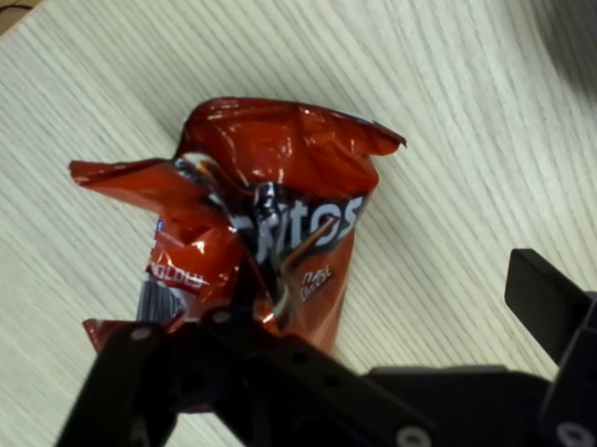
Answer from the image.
**Calculate the distance from the surface at x=96, y=210 to the surface at x=203, y=200. No need to be exact. Reply in plain English.**
83mm

**Is the surface at x=553, y=105 further away from the camera than the surface at x=203, y=200?**
Yep

**What's the camera's distance to the surface at x=431, y=123? No need to be exact. Reply in plain English.**
The surface at x=431, y=123 sits about 196mm away.

**Determine the additional camera distance of the surface at x=507, y=357 over the surface at x=423, y=390. No need to be exact. Reply in plain English.**
The surface at x=507, y=357 is farther by 146mm.

**Is the separation between the surface at x=518, y=78 and the camera under 300mm?**
Yep

**Between the surface at x=507, y=357 and the surface at x=553, y=105, how far is it? No need to be exact. Reply in plain English.**
It's about 126mm.

